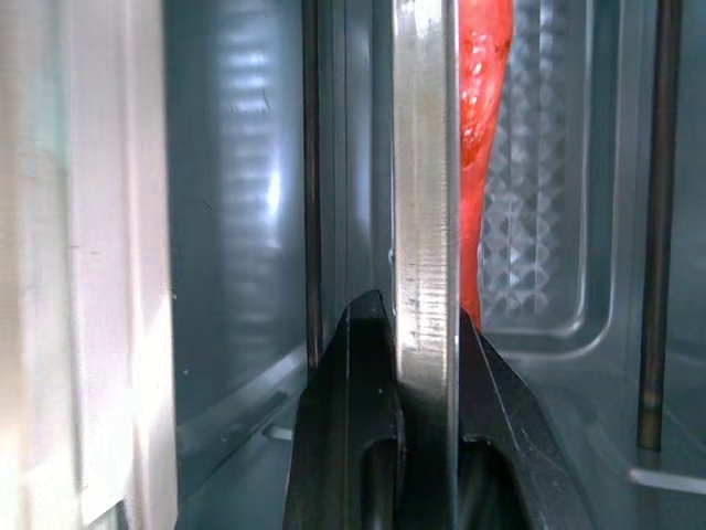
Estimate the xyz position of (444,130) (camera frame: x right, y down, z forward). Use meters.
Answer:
(0.013, -0.018, 0.059)

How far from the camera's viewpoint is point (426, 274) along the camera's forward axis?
6.1 centimetres

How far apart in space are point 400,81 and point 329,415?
4.8 centimetres

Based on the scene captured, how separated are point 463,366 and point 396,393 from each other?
0.043 ft

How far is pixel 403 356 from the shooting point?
0.06 m

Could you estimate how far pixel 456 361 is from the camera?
0.199 ft

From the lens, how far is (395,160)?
6.2 centimetres

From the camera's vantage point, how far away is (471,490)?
5.9cm

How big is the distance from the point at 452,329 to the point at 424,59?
3.7 centimetres

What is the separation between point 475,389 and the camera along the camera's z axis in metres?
0.07

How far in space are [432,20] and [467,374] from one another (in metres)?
0.05

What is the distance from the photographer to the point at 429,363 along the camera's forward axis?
61mm

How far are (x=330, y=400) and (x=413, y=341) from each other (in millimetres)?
15

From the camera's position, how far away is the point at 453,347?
60 mm

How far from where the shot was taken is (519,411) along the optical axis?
6.2 cm

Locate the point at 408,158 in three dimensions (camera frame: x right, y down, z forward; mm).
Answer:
(9, -15, 61)

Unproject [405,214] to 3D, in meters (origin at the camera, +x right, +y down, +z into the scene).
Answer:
(0.008, -0.007, 0.062)
